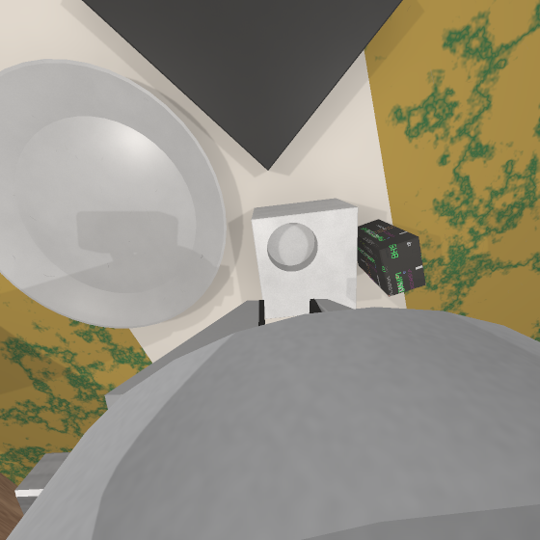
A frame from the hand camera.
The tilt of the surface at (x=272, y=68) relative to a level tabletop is 0°.
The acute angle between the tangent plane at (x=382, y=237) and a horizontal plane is 90°.
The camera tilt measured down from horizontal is 68°.
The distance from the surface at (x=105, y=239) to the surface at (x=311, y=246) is 18.4 cm.
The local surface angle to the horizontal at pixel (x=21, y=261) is 32°.
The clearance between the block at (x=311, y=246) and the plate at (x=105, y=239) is 2.2 cm.
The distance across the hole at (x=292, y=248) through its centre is 3.6 cm.
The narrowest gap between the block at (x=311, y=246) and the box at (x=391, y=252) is 1.2 cm.
